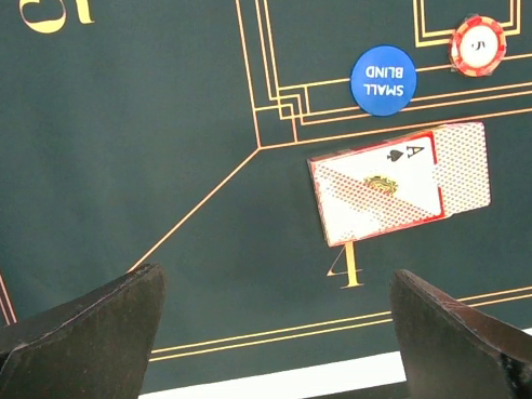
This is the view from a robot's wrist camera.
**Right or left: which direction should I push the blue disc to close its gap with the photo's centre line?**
left

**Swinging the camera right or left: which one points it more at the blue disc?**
right

